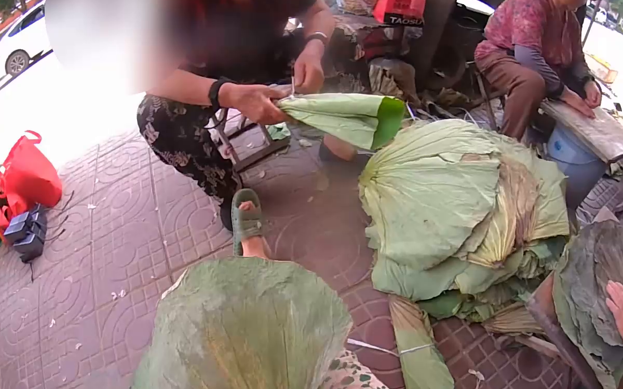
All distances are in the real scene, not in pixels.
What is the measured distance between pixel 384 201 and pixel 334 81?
1.381ft

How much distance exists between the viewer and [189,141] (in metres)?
0.777

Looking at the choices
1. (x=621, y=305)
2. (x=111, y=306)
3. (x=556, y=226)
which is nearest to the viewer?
(x=621, y=305)

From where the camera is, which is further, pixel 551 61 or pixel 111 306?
pixel 551 61

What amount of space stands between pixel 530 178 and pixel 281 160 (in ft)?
2.926

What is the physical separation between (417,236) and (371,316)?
252mm

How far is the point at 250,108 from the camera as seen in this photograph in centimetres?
66.4

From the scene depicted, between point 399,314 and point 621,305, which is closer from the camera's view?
point 621,305

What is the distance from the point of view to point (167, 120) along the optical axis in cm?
70.6

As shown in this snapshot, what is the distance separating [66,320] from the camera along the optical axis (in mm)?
815

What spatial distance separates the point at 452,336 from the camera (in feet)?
2.426

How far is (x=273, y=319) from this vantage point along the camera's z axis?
0.419m

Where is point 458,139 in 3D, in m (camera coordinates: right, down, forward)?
(0.418, -0.174, 0.855)

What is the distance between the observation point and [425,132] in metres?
0.949

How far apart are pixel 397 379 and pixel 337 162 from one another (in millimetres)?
819

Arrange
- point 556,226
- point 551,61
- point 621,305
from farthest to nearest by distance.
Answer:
point 551,61
point 556,226
point 621,305

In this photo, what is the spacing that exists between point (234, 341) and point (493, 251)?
59.5cm

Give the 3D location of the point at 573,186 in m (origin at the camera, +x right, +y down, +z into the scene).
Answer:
(1.081, -0.094, 1.015)

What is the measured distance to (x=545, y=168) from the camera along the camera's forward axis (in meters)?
0.798

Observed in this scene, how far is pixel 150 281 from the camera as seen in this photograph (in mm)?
899

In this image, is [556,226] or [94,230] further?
[94,230]

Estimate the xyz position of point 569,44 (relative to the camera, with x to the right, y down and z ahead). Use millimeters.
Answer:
(1078, -747, 961)

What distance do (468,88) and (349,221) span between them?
1.055m
